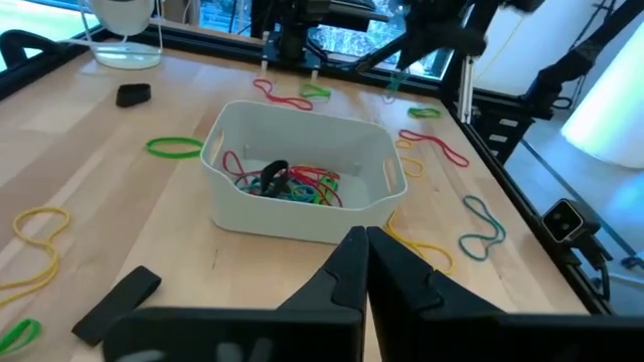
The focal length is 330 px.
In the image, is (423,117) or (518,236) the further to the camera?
(423,117)

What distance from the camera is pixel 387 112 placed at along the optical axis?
25.17 inches

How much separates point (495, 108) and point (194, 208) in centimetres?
69.4

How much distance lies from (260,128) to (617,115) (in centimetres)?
295.3

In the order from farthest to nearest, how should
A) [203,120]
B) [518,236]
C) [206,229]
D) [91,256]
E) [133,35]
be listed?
1. [133,35]
2. [203,120]
3. [518,236]
4. [206,229]
5. [91,256]

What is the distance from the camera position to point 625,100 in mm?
2259

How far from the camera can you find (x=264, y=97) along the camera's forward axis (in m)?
0.581

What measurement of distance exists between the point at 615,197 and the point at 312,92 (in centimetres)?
264.8

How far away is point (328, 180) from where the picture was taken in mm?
407

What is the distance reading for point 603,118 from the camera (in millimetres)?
2403

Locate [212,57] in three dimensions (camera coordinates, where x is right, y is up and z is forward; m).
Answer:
(-0.233, 0.265, 0.674)

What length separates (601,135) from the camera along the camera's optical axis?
2.444m

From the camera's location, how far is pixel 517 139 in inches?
31.33

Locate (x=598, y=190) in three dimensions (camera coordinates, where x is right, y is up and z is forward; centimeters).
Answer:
(195.9, -3.9, 230.8)

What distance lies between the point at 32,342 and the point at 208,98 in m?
0.404

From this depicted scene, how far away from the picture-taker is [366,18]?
3.154ft

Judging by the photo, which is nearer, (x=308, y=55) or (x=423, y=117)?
(x=423, y=117)

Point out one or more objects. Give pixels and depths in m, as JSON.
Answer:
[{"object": "bin", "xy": [301, 186], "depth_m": 0.370}]
